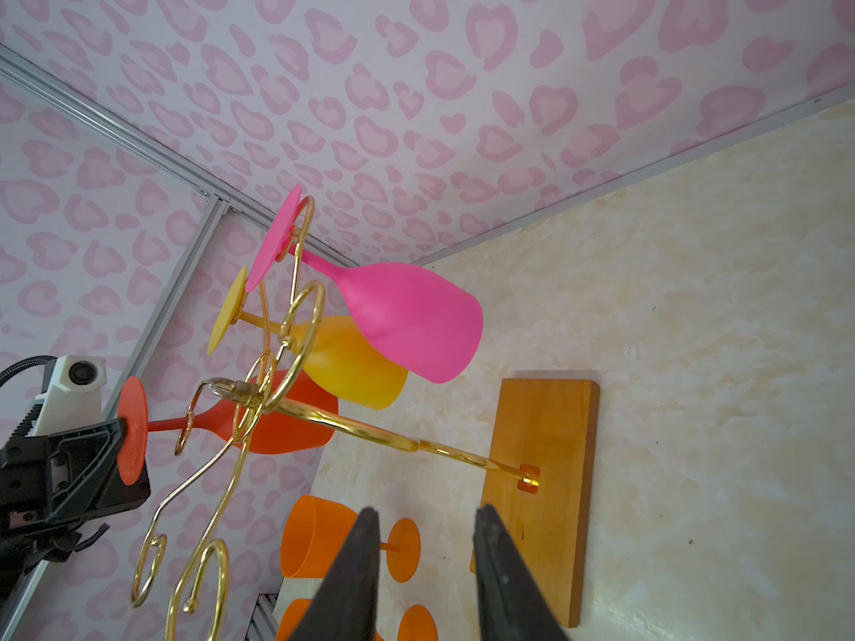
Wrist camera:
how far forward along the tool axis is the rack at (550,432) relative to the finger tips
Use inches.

About 9.3 in, forward only.

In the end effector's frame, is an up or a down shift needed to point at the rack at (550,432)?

You'd move down.

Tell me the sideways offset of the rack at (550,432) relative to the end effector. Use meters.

Roughly 0.144 m right.

